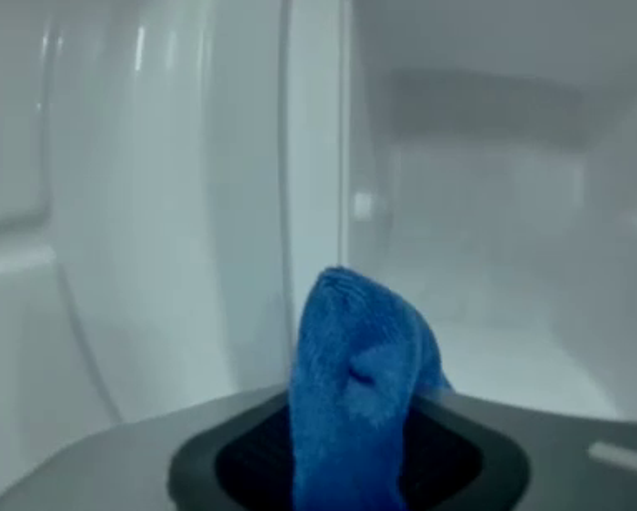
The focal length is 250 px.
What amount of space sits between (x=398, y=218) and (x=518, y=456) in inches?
9.27

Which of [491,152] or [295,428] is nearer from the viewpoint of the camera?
[295,428]

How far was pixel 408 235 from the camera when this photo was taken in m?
0.256

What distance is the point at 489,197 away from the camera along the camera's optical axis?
0.727 ft

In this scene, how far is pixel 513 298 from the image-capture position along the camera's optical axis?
0.754 feet

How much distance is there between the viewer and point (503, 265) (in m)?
0.228

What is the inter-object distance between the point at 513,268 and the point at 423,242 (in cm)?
10.4

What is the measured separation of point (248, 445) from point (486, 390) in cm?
32.1

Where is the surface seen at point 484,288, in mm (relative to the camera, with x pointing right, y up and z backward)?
(180, -36, -239)

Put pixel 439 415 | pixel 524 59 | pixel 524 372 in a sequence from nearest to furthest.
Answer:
pixel 439 415, pixel 524 59, pixel 524 372

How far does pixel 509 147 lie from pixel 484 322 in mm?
190

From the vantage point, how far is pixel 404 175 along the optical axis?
0.805 ft

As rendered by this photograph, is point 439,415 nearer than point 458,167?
Yes

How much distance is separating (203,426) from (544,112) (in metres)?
0.352

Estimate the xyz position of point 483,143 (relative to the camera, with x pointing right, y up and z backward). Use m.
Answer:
(0.164, 0.114, -0.212)

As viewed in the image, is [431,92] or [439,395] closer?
[439,395]

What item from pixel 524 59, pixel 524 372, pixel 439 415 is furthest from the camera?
pixel 524 372

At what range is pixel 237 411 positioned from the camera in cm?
7.6

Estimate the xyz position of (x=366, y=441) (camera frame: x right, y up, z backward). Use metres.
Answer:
(0.016, -0.064, -0.073)

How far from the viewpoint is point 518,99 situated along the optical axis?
18.7 centimetres

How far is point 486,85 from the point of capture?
0.642ft

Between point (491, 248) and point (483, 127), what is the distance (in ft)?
0.413

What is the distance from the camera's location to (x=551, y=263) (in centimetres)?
20.8
